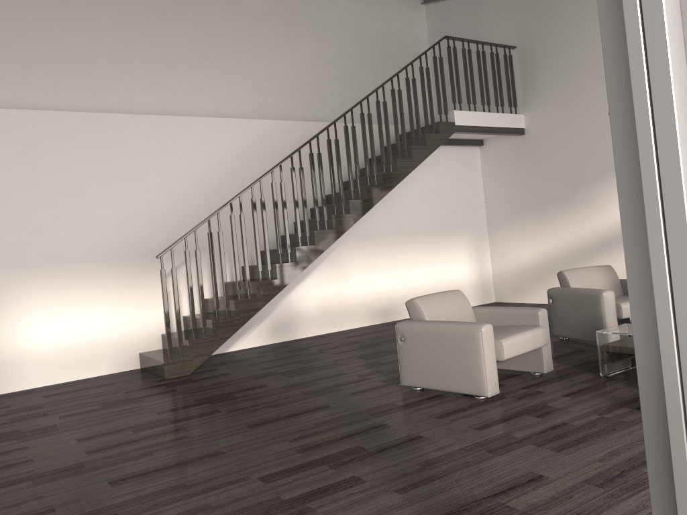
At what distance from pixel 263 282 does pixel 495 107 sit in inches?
210

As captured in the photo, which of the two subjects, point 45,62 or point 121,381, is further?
point 45,62

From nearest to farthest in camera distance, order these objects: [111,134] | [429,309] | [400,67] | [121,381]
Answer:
1. [429,309]
2. [121,381]
3. [111,134]
4. [400,67]

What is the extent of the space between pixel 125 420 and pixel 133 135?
3685 millimetres

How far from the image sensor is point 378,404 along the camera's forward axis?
438 centimetres

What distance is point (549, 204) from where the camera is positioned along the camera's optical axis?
29.9 feet

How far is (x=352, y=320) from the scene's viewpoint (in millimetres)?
8574

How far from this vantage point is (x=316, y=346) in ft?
23.9

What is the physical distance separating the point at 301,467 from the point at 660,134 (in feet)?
8.98

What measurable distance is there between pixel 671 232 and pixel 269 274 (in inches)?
236

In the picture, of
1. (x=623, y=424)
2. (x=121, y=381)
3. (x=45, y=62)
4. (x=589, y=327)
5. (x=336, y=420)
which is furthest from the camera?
(x=45, y=62)

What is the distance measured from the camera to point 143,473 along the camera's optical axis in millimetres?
3380

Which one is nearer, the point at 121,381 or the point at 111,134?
the point at 121,381

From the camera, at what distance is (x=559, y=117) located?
886 centimetres

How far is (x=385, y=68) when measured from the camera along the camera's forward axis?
10.5 m

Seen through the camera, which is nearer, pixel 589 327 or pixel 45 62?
pixel 589 327

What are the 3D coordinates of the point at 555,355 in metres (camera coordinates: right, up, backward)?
(1.95, -1.11, -5.48)

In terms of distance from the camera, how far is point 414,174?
9407 millimetres

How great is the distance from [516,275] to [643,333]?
888 cm

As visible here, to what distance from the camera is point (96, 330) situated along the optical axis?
670 cm

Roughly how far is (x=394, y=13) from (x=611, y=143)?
4.65 m

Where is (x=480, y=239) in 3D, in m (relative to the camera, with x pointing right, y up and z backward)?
(2.33, -0.09, -10.10)

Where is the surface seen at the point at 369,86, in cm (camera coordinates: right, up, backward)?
(45, 257, -1030)
